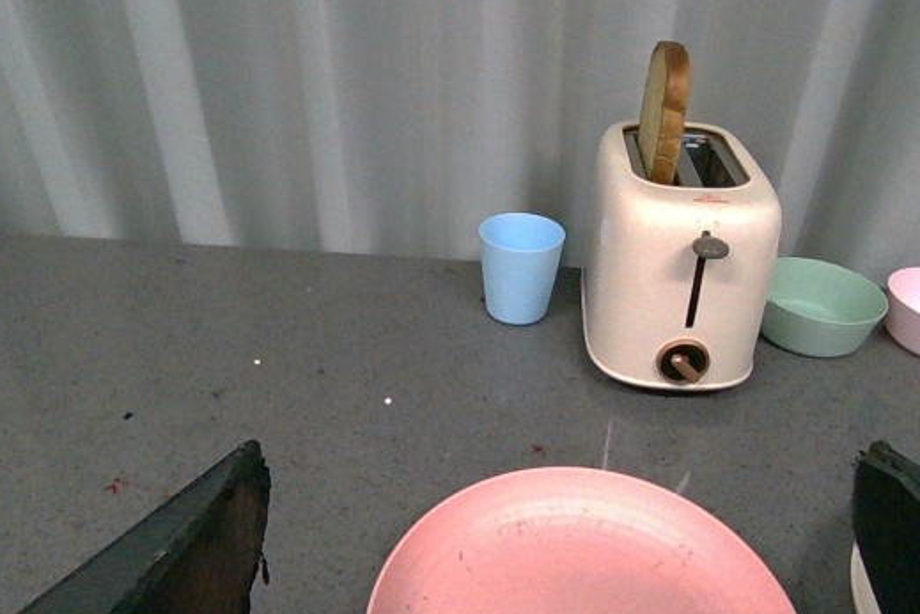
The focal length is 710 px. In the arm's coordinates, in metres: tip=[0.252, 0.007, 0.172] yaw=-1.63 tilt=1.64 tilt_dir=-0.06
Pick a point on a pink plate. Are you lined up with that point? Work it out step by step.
Pink plate: at (592, 611)
Spot straight below the gripper: below the picture
Offset right in the picture: about 0.056 m
Offset up in the picture: about 0.204 m
Picture right, in the arm's axes = (cos(yaw), sin(yaw)) = (cos(-1.63), sin(-1.63)) = (-0.059, -0.998)
Picture up, in the arm's axes = (-sin(yaw), cos(yaw)) = (0.998, -0.059)
Move = offset right * picture right + offset up * picture up = 0.056 * (-0.059, -0.998) + 0.204 * (0.998, -0.059) = (0.200, -0.068) m
New position = tip + move = (0.252, 0.007) + (0.200, -0.068) = (0.452, -0.061) m
Distance to move = sqrt(0.200^2 + (-0.068)^2) = 0.211 m
Lined up (within 0.02 m)? 0.211 >= 0.02, so no
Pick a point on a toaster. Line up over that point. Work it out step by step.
Toaster: at (679, 284)
Spot straight below the gripper: below the picture
Offset right in the picture: about 0.133 m
Offset up in the picture: about 0.388 m
Picture right, in the arm's axes = (cos(yaw), sin(yaw)) = (cos(-1.63), sin(-1.63)) = (-0.059, -0.998)
Picture up, in the arm's axes = (-sin(yaw), cos(yaw)) = (0.998, -0.059)
Move = offset right * picture right + offset up * picture up = 0.133 * (-0.059, -0.998) + 0.388 * (0.998, -0.059) = (0.379, -0.156) m
New position = tip + move = (0.252, 0.007) + (0.379, -0.156) = (0.631, -0.149) m
Distance to move = sqrt(0.379^2 + (-0.156)^2) = 0.410 m
Lined up before the move (within 0.02 m)? 0.410 >= 0.02, so no
